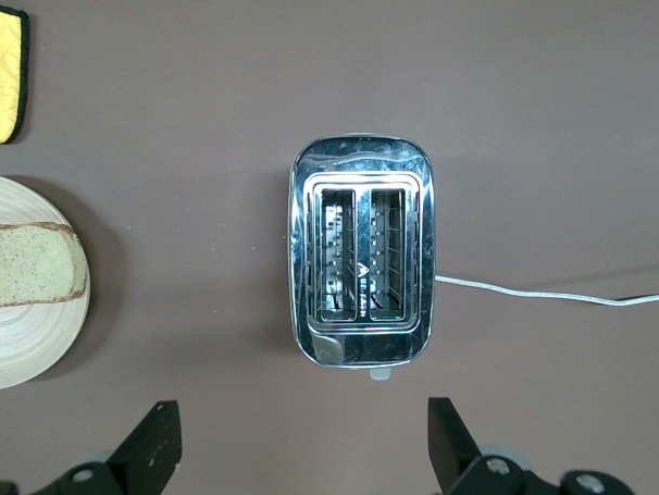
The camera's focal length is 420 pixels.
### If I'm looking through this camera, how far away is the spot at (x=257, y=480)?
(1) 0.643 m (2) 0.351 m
(1) 0.643 m

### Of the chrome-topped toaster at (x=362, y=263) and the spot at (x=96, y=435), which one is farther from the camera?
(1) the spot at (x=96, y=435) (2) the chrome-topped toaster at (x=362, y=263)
(1) the spot at (x=96, y=435)

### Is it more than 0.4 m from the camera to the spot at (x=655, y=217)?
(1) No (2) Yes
(2) Yes

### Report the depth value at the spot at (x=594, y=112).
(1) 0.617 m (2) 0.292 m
(1) 0.617 m

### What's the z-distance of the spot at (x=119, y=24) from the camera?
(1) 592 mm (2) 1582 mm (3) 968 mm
(1) 592 mm

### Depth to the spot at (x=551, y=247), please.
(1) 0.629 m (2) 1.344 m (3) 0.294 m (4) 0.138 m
(1) 0.629 m

